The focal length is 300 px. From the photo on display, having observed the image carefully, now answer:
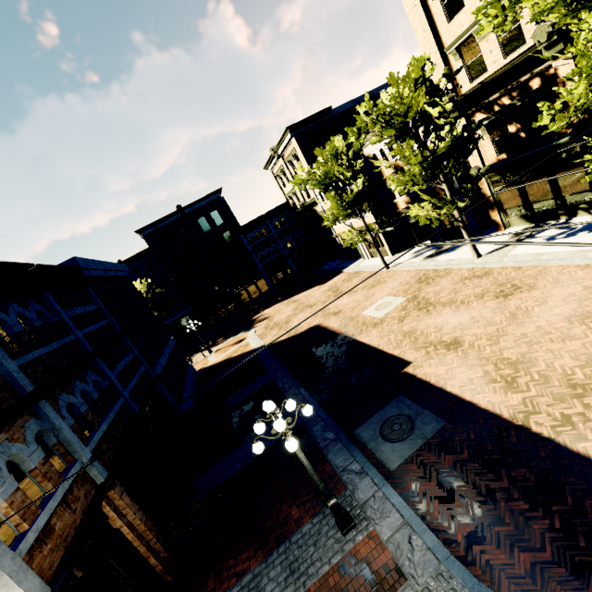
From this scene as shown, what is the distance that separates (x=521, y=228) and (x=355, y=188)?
1117 centimetres

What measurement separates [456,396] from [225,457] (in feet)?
29.1

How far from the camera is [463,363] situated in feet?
32.2

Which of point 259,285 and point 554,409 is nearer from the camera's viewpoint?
point 554,409

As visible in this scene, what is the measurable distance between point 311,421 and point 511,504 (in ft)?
21.1

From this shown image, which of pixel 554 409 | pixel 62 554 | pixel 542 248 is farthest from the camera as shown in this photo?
pixel 542 248

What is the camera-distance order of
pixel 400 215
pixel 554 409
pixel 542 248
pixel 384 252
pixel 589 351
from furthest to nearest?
pixel 384 252
pixel 400 215
pixel 542 248
pixel 589 351
pixel 554 409

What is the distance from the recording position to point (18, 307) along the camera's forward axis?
8.59 metres

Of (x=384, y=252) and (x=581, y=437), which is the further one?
(x=384, y=252)

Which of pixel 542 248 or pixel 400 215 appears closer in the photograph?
pixel 542 248

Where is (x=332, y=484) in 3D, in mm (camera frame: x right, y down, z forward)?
(1000, 5152, 8102)

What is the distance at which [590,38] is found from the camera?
7492 mm

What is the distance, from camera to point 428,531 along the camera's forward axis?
591 cm

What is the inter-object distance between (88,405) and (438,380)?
10963 mm

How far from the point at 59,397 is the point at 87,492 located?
2574 millimetres

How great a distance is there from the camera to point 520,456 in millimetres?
6422

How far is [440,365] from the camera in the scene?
10305 millimetres

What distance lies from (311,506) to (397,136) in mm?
15463

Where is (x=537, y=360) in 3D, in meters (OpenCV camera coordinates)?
(6.89, 1.83, 8.43)

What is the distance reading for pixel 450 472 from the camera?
6883 millimetres

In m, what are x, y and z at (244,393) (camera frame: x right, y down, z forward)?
(-2.81, 5.34, 16.20)

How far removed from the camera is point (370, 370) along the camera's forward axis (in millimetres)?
12258

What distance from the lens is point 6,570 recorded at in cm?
444
